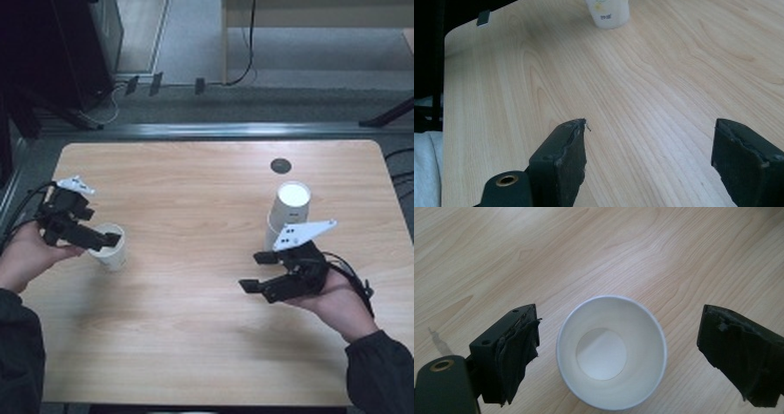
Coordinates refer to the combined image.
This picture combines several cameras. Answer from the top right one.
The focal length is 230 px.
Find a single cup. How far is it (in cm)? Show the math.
Position in the image: (608, 9)
Opposite edges: (590, 13), (629, 13)
Apparent size = 629 - 590 = 39 px
Actual size ≈ 5.4 cm
Depth = focal length × actual size / apparent size = 230 × 5.4 / 39 = 31.8 cm
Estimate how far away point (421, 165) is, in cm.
25.7
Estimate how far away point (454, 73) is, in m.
0.338
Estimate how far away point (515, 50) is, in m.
0.341
